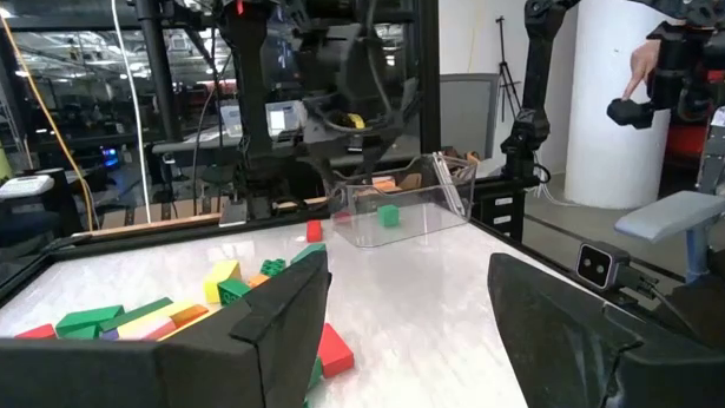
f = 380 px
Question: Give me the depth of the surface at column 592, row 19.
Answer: The camera is 259.0 centimetres from the surface at column 592, row 19.

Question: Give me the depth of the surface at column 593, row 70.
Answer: The camera is 264.0 centimetres from the surface at column 593, row 70.

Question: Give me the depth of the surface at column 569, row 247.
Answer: The camera is 222.5 centimetres from the surface at column 569, row 247.

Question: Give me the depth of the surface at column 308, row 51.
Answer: The camera is 44.8 centimetres from the surface at column 308, row 51.

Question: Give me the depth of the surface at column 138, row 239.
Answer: The camera is 74.0 centimetres from the surface at column 138, row 239.

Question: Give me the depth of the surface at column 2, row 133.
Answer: The camera is 253.7 centimetres from the surface at column 2, row 133.

